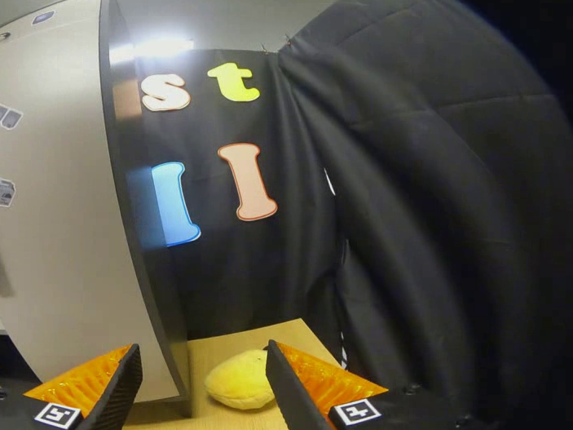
<question>how far away is point (64, 142) from the camera in this shot
Answer in mm.</question>
<answer>225 millimeters.</answer>
<question>Quick one: point (363, 388) nearer the lens than point (143, 355)?</question>
<answer>Yes.</answer>
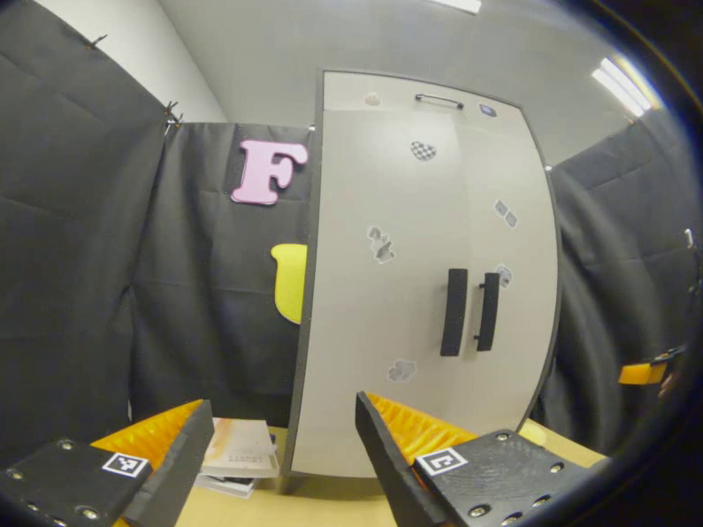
<question>how far away is point (234, 283) from the camera in this shot
Answer in mm.</question>
<answer>852 millimeters.</answer>
<question>Quick one: point (179, 112) nearer the lens than point (461, 179)?</question>
<answer>No.</answer>
